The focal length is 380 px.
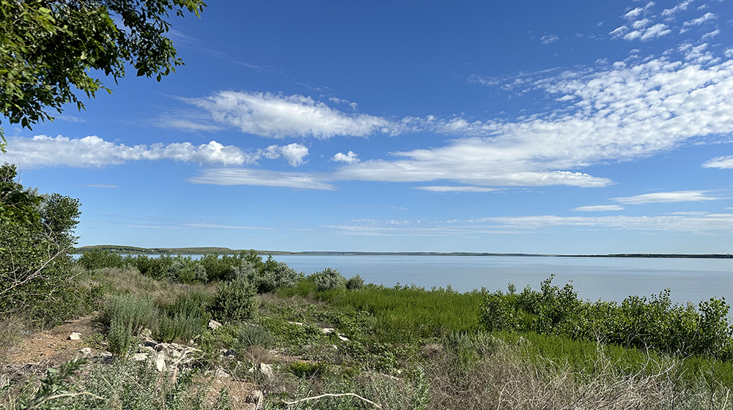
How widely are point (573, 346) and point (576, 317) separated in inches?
78.3

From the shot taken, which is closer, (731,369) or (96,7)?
(96,7)

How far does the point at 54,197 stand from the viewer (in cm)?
1262

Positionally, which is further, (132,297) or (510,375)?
(132,297)

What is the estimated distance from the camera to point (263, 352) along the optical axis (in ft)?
21.0

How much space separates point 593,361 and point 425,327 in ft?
14.9

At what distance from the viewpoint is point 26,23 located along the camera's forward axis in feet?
11.4

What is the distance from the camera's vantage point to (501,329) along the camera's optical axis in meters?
8.30

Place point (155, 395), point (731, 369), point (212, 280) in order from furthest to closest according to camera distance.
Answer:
point (212, 280) > point (731, 369) > point (155, 395)

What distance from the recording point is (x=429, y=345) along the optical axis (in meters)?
8.07

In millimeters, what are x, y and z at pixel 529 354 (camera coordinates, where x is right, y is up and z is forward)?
(2361, -2170, 5547)

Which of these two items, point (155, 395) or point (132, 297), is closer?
point (155, 395)

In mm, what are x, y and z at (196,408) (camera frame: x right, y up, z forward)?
(-1233, -1471, 2771)

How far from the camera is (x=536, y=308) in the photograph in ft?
31.9

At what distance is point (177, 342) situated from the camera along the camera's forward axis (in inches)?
278

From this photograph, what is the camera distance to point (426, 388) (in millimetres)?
2395

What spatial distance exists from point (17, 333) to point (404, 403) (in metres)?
6.15

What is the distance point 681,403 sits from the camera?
11.6ft

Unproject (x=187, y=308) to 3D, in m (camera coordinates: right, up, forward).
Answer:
(-4.02, -2.33, 8.60)

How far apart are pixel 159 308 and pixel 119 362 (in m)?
6.23

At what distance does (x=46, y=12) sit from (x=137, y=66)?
7.13 feet

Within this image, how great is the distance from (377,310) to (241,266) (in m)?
7.53

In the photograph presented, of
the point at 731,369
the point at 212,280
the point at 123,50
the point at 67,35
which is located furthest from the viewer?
the point at 212,280
